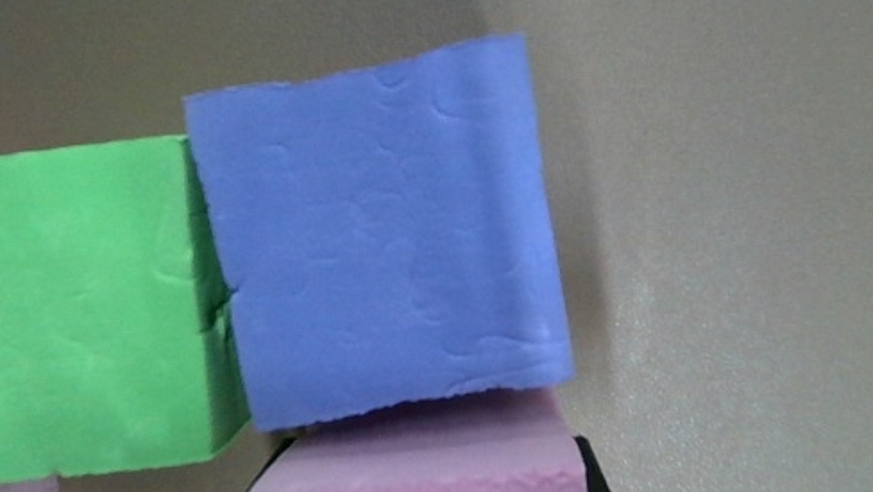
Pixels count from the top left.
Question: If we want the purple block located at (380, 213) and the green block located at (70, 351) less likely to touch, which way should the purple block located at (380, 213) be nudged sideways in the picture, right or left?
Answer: right

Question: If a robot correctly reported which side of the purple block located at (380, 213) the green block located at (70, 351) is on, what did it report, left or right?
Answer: left

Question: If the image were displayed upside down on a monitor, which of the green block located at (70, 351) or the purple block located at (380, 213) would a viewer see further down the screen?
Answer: the purple block

